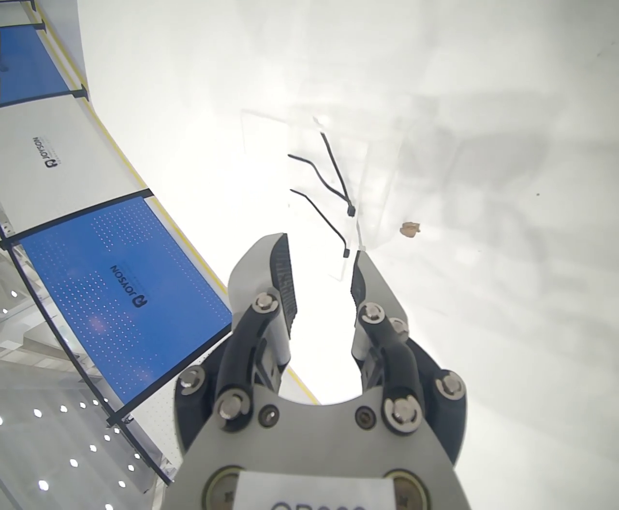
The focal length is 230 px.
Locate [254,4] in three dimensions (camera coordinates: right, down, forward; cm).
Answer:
(-4.2, -17.1, 14.5)

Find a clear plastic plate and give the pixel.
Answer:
(381,192)

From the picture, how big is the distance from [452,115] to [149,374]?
195.8 cm

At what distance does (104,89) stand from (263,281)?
52.2 centimetres

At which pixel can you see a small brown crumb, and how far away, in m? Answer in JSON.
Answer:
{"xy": [409, 230], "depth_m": 0.157}

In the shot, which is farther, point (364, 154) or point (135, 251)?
point (135, 251)

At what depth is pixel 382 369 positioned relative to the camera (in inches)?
2.68

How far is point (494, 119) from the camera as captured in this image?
105 millimetres

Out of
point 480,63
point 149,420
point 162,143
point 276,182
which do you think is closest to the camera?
point 480,63

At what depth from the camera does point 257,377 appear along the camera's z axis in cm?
7.0

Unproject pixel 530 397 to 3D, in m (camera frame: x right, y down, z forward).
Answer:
(0.160, 0.106, 0.158)

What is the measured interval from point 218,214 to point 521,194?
0.30 metres

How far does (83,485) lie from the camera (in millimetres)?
3387

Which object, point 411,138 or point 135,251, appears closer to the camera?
point 411,138

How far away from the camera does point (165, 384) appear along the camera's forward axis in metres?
1.47

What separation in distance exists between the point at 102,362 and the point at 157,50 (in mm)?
1867

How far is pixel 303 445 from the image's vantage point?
0.05 metres

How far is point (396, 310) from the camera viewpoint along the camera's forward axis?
9.0cm

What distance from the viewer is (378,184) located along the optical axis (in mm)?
155
